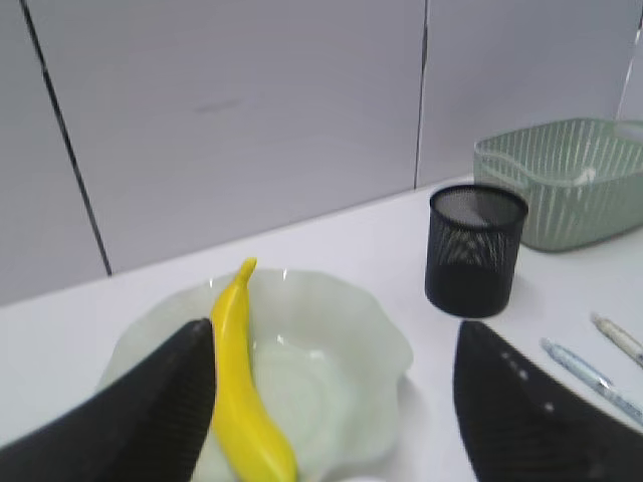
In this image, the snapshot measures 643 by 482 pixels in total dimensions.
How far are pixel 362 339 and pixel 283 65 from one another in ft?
0.939

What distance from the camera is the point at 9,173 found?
437mm

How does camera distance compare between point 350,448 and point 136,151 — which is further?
point 136,151

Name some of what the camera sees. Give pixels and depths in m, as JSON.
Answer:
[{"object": "plate", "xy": [372, 342], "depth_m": 0.371}, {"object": "banana", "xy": [242, 393], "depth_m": 0.336}]

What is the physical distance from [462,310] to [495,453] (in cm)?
36.4

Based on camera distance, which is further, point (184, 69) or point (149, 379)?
point (184, 69)

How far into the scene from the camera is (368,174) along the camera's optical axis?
621mm

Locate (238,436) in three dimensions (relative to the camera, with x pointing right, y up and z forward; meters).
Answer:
(-0.051, -0.132, 0.307)

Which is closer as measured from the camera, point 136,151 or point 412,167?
point 136,151

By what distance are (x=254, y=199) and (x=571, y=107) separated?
497 millimetres

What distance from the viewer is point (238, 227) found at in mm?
571

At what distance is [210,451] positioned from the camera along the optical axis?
1.106 feet

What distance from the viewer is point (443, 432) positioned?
348 millimetres

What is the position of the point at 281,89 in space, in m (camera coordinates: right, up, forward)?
(-0.041, 0.138, 0.514)

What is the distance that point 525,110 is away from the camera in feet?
2.276

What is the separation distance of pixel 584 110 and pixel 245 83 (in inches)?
21.16

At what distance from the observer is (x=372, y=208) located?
0.630 metres

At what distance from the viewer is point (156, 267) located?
0.538 m
